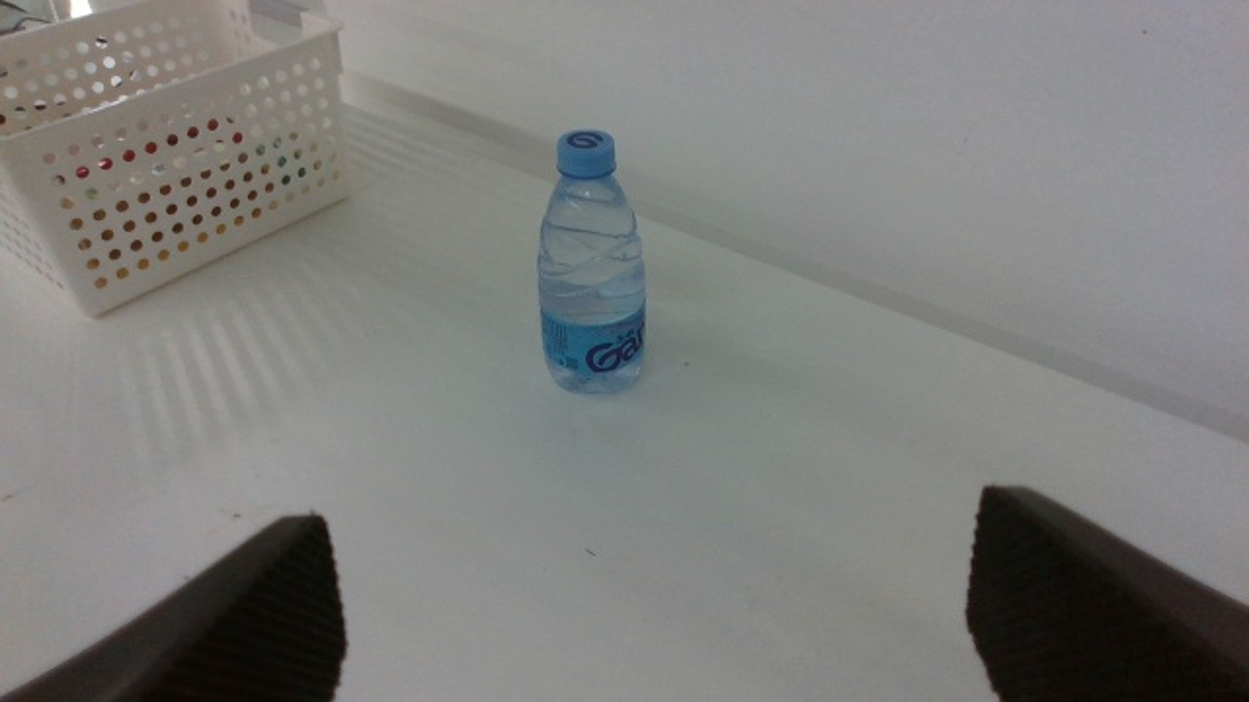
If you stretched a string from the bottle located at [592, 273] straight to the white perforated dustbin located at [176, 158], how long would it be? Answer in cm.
33.1cm
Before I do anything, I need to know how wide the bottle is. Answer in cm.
6.3cm
